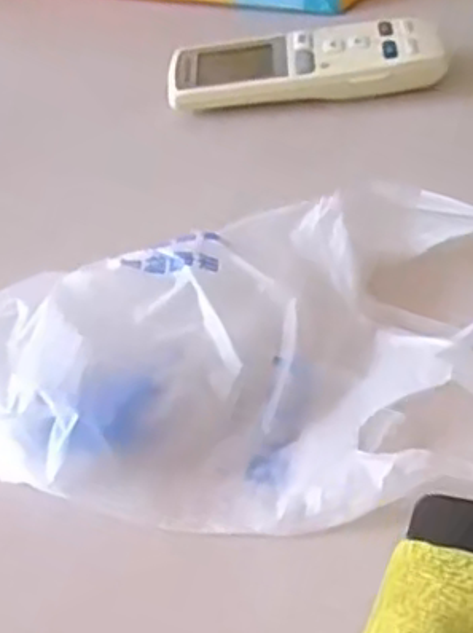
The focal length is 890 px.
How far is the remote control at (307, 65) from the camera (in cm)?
49.5
